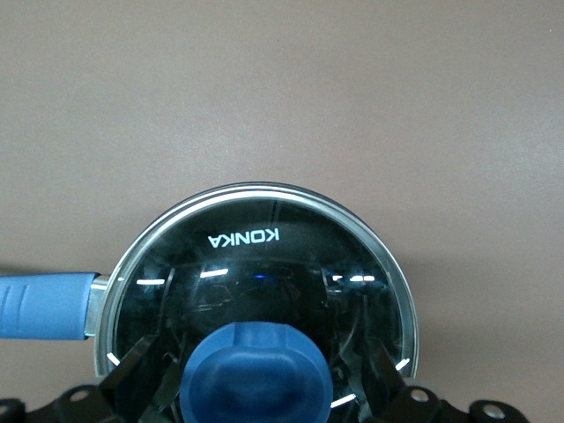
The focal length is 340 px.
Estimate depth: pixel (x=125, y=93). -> About 26.1 centimetres
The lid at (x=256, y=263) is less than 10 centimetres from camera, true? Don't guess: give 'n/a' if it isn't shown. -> No
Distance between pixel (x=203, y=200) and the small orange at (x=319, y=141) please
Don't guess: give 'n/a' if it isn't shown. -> n/a
